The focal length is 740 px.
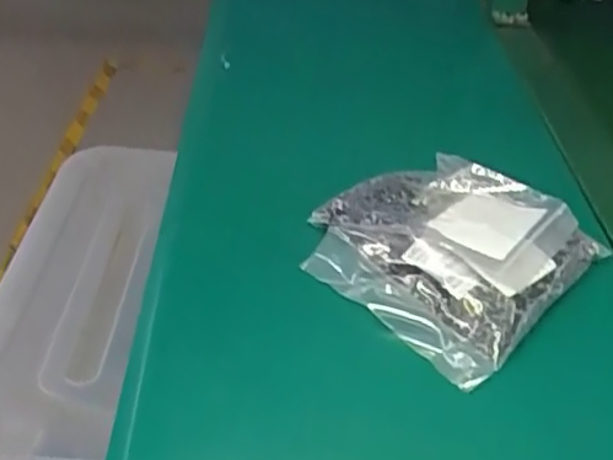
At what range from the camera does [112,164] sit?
3.472 feet

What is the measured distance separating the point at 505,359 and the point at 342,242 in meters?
0.120

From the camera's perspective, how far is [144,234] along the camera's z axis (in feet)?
3.122

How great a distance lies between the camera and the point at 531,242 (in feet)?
1.443

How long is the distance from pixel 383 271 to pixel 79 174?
0.768 m

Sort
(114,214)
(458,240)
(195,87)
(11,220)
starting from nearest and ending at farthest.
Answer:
(458,240), (114,214), (195,87), (11,220)

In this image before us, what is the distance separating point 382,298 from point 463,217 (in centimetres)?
7.1

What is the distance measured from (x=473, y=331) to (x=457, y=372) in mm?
29

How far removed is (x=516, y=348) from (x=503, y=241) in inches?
2.46

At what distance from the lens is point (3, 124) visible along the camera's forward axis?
176.2 centimetres

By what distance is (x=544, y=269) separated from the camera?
1.439 feet

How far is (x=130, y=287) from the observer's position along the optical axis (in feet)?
3.086

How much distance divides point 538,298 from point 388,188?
12.2 centimetres

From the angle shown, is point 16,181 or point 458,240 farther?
point 16,181

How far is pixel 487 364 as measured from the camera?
0.397 meters

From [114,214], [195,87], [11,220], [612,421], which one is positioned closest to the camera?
[612,421]

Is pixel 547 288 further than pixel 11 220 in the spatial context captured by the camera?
No

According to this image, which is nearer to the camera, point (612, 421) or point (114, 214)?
point (612, 421)

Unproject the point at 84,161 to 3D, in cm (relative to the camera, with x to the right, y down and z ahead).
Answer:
(-33.2, -10.2, 109.8)

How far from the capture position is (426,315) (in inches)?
16.44

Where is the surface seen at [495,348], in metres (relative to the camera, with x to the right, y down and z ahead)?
(0.104, 0.065, 0.403)

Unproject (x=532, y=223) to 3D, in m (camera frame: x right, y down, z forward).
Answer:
(0.138, -0.004, 0.449)

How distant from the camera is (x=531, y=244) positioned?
17.33 inches
